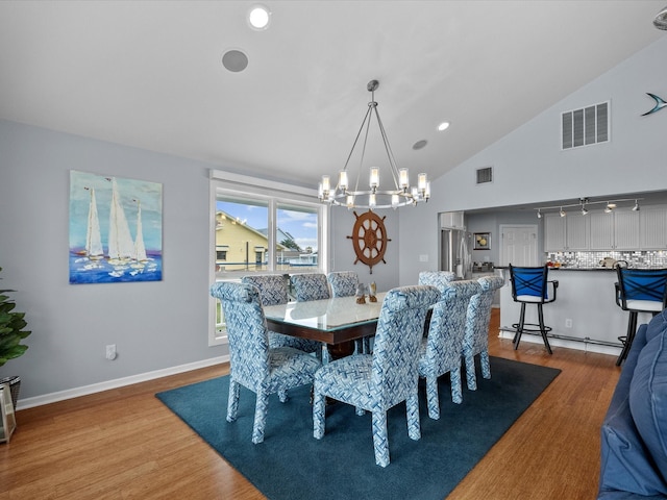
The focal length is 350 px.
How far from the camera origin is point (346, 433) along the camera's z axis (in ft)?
7.91

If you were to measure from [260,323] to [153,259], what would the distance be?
6.21 feet

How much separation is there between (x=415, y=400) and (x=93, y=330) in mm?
2857

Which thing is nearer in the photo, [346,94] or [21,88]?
[21,88]

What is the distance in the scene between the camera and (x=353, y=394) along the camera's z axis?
212 cm

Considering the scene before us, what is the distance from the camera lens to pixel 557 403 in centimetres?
291

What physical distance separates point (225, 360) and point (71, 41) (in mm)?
3264

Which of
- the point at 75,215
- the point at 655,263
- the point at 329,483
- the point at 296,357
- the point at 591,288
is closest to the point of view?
the point at 329,483

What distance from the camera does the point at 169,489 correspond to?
186cm

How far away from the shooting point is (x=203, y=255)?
12.9 ft

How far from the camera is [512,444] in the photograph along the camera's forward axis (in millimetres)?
2297

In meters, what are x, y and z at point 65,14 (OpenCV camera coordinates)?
(-1.65, -1.45, 2.15)

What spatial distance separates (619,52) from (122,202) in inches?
219

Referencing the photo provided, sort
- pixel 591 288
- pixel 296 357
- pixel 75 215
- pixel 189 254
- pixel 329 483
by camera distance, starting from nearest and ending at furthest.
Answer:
pixel 329 483 → pixel 296 357 → pixel 75 215 → pixel 189 254 → pixel 591 288

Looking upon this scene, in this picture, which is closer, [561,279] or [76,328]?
[76,328]

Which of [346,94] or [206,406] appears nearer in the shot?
[206,406]

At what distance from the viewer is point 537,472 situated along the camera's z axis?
1.99 meters

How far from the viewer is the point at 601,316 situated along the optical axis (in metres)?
4.41

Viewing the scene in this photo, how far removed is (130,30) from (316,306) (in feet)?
8.01

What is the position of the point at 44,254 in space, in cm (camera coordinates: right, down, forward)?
(-241, 4, 292)

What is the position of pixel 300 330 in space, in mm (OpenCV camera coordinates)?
(-221, 544, 2359)

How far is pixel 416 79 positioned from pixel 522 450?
325cm

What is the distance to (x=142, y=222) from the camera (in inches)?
135
